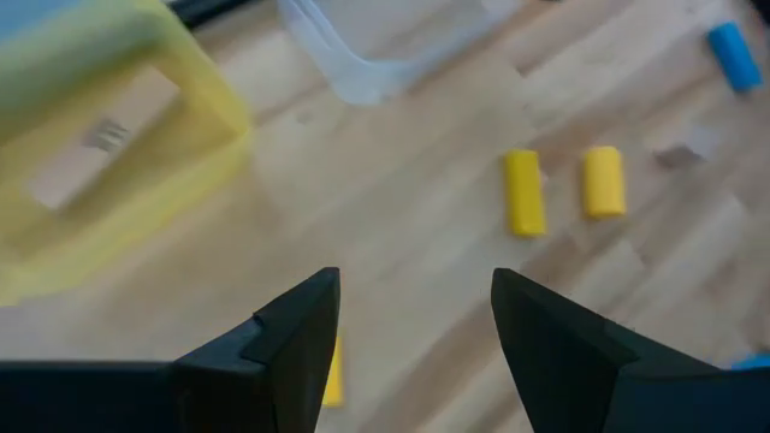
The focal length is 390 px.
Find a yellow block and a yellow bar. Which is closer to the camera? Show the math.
Yellow block: pixel (522, 168), depth ~ 34.1 cm
Yellow bar: pixel (335, 390), depth ~ 28.1 cm
Depths: 28.1 < 34.1
Closer: yellow bar
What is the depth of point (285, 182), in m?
0.310
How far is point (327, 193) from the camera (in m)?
0.315
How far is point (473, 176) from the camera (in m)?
0.346
